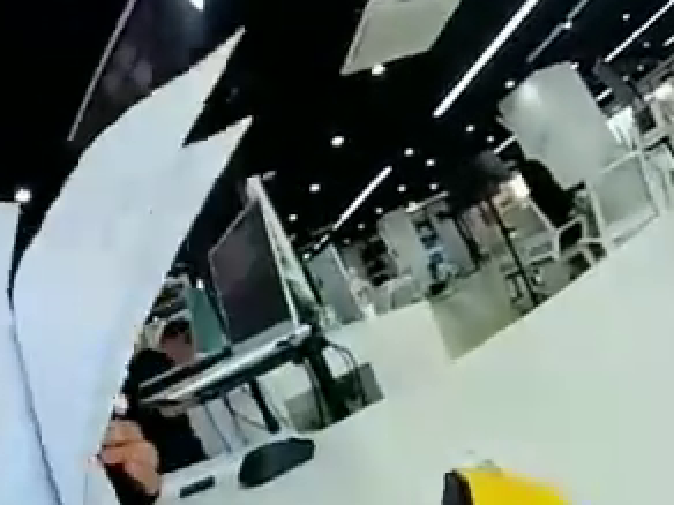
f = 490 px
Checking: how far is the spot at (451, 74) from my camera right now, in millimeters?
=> 4991 mm.
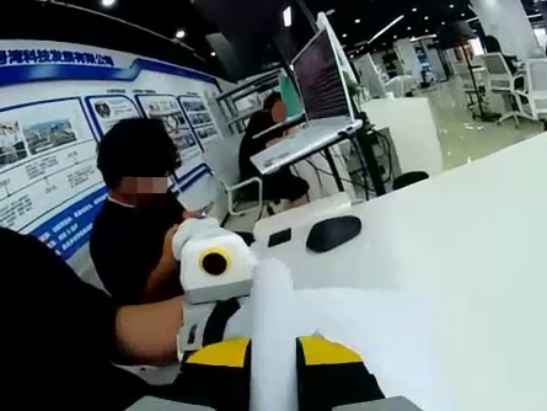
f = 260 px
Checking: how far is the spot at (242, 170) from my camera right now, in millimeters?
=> 2058 mm.
